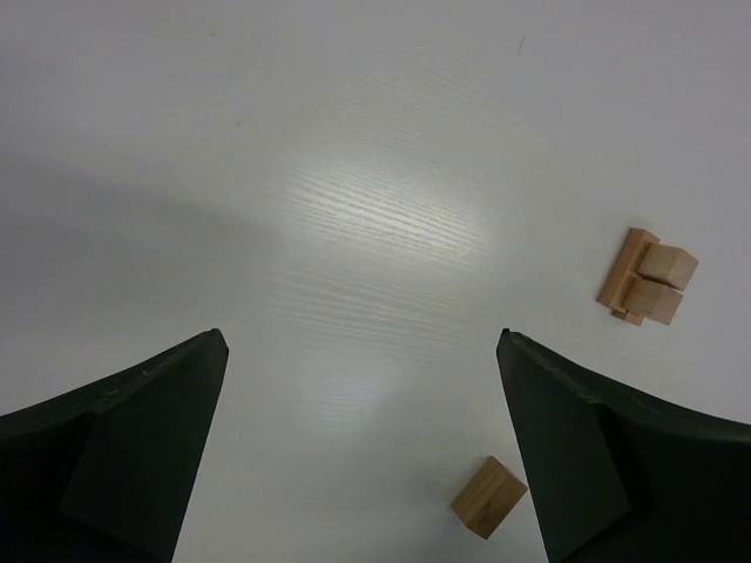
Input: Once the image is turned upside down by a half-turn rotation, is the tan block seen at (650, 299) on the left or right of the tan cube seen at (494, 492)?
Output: Left.
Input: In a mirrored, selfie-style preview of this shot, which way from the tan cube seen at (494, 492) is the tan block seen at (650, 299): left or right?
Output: Left.
